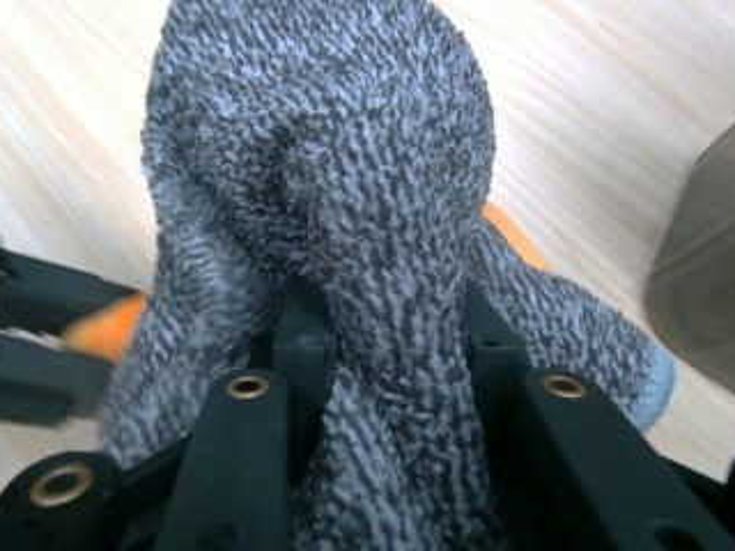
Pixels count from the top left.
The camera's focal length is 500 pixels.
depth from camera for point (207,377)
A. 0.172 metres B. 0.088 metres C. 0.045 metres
B.

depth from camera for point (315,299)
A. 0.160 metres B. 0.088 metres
B.

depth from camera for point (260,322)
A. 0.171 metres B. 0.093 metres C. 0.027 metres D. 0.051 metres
B.

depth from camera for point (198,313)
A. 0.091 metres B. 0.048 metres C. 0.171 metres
A.

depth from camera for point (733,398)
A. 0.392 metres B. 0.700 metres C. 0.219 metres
C.

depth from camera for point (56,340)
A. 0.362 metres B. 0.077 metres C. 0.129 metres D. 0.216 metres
C.

